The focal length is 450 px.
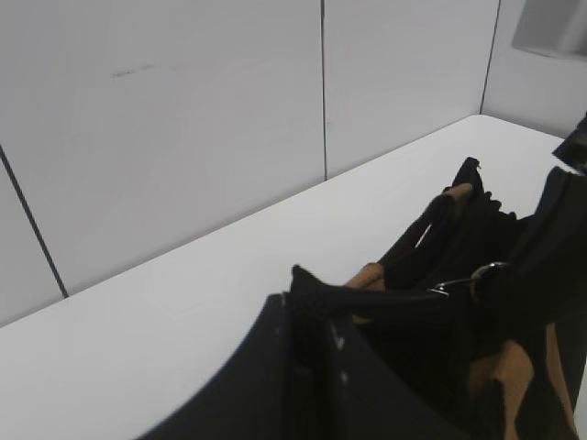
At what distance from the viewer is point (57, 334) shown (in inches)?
18.47

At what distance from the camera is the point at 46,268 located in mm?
504

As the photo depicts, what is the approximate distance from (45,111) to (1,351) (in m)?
0.246

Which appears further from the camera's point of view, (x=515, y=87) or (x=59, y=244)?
(x=515, y=87)

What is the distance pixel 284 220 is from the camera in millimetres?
592

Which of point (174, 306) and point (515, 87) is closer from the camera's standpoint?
point (174, 306)

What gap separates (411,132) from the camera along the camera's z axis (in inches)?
28.98

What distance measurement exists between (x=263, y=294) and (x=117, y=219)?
191mm

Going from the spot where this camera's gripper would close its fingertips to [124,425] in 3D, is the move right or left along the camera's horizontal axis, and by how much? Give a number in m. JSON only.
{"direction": "left", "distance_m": 0.146}

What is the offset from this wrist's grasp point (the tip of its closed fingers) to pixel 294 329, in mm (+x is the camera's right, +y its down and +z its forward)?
(-2, -6, -22)

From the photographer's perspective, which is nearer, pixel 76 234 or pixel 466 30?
pixel 76 234

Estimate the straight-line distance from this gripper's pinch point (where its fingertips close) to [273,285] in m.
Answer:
0.380

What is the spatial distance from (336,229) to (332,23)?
0.258 m

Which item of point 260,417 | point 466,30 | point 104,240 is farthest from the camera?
point 466,30

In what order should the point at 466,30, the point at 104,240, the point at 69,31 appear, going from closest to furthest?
the point at 69,31 < the point at 104,240 < the point at 466,30

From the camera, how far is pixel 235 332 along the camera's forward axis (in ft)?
1.476

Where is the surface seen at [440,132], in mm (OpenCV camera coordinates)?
(238, -123, 742)

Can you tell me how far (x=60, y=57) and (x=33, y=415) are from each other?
1.045 ft

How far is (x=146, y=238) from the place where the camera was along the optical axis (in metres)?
0.551

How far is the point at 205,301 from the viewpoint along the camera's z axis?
0.488 m

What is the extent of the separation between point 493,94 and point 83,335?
2.392 feet

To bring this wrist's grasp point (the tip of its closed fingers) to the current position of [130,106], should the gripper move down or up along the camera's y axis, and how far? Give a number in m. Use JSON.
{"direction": "up", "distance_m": 0.136}

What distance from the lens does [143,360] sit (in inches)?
17.01

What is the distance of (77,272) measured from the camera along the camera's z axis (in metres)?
0.521

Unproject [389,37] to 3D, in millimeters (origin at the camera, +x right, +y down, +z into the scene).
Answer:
(129, -235, 625)

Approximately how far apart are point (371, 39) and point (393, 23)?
0.040 m

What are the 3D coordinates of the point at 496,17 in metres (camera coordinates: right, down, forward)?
(0.324, -0.306, 0.733)
